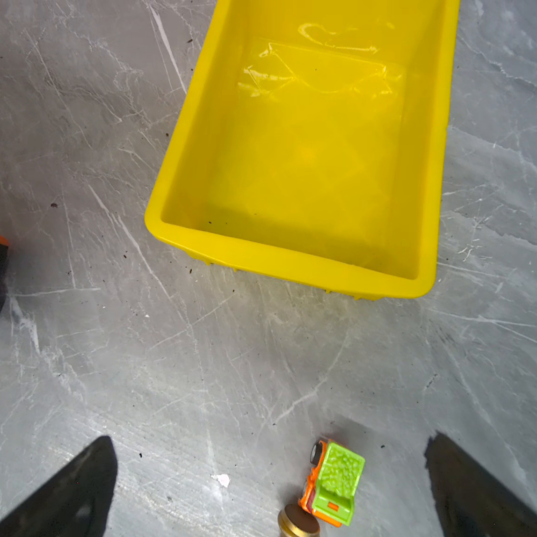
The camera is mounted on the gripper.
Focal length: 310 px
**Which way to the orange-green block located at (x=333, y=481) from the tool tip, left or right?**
right

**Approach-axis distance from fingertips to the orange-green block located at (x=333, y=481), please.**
0.065 m

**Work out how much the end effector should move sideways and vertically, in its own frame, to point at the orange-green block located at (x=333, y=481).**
right by 0.037 m / down by 0.114 m

